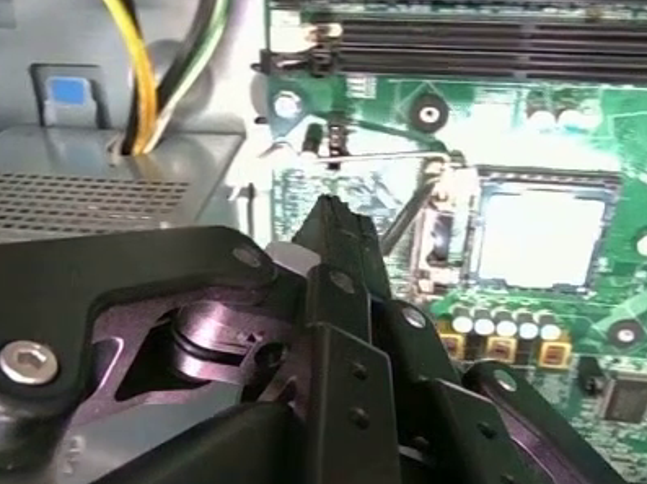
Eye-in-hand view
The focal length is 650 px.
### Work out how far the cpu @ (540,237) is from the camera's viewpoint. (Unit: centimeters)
20.9 centimeters

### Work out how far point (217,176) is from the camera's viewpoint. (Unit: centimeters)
19.0 centimeters

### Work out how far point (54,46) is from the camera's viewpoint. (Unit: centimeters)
21.3 centimeters

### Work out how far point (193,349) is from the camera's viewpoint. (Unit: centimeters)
11.0 centimeters

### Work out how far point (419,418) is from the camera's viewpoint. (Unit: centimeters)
10.1 centimeters

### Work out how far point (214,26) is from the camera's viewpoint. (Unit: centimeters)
18.7 centimeters

